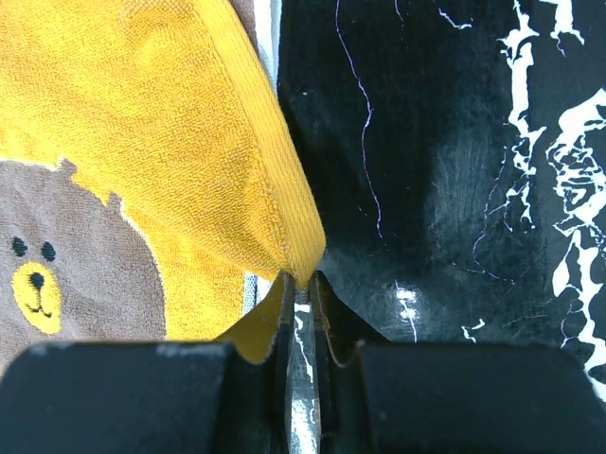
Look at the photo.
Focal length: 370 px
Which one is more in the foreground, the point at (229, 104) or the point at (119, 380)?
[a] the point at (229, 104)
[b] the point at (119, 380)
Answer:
b
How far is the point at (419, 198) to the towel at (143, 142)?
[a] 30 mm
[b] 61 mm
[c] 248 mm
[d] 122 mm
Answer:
d
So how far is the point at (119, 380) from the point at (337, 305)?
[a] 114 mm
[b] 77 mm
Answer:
b
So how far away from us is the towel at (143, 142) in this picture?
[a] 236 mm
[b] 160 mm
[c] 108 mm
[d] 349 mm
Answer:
b
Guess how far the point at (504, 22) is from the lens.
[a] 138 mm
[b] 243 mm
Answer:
a
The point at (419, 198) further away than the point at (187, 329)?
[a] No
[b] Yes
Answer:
a
